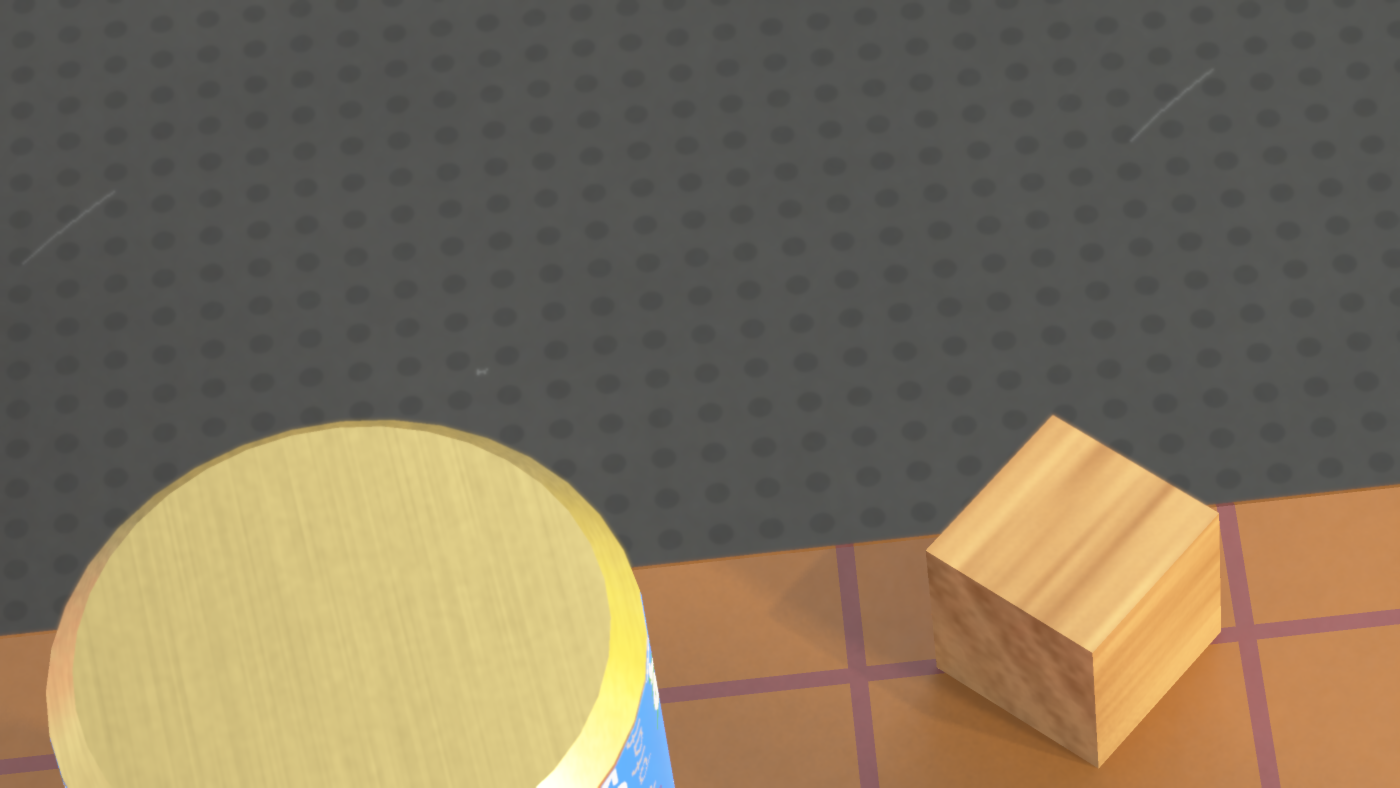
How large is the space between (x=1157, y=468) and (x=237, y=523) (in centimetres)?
93.9

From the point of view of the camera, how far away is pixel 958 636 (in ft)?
2.434

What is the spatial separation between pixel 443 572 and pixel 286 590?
19 mm

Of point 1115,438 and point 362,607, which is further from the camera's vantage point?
point 1115,438

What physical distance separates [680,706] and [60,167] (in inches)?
37.34

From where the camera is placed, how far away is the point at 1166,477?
5.115ft

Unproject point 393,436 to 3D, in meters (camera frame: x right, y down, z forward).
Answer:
(-0.038, 0.005, 0.649)

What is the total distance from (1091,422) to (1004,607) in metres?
0.852

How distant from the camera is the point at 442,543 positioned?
63.8cm

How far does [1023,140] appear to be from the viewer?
1.643 m

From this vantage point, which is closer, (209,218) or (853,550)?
(853,550)

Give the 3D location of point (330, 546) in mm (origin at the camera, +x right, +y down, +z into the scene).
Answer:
(-46, 19, 640)

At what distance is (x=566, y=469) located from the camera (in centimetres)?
158.1

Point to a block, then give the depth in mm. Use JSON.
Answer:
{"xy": [1075, 590], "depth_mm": 724}

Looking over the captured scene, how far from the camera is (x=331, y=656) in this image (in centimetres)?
63.0

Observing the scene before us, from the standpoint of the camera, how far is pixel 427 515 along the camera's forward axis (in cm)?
64.1

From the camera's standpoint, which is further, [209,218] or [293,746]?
[209,218]

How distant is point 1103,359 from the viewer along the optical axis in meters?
1.588
